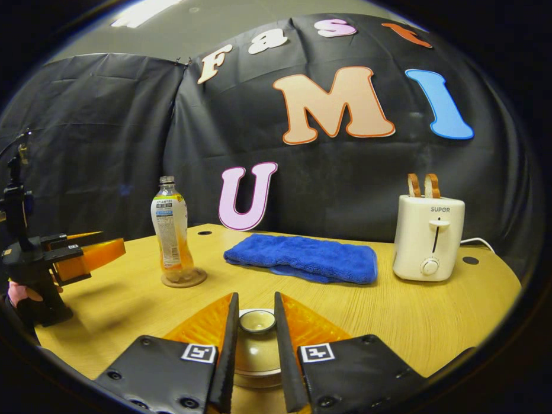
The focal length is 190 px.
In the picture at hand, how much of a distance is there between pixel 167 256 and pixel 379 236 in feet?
2.02

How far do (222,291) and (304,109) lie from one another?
67.3 cm

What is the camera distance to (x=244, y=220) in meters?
0.80

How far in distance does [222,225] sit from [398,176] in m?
0.81

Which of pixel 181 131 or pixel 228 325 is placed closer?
pixel 228 325

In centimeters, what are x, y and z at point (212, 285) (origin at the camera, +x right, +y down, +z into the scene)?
(-12.1, 17.3, 32.4)

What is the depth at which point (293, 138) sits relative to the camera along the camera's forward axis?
653mm

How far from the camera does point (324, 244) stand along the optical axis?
0.46 meters

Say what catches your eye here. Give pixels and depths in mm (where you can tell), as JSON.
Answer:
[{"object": "toaster", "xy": [429, 238]}, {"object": "blue towel", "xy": [305, 259], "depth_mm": 378}, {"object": "lid", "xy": [257, 322], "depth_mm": 111}, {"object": "tabletop", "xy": [412, 315]}]

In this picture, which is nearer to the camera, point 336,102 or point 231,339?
point 231,339

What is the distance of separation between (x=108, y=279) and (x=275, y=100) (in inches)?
34.09

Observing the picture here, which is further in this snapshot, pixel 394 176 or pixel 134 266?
pixel 394 176

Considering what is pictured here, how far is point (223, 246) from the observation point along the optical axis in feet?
1.91

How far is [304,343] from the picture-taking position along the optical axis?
0.07 metres

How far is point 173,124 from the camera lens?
36.46 inches

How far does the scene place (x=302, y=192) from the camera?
0.70 metres

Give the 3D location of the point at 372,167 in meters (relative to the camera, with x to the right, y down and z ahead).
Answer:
(0.313, -0.143, 0.542)

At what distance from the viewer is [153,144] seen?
868 mm
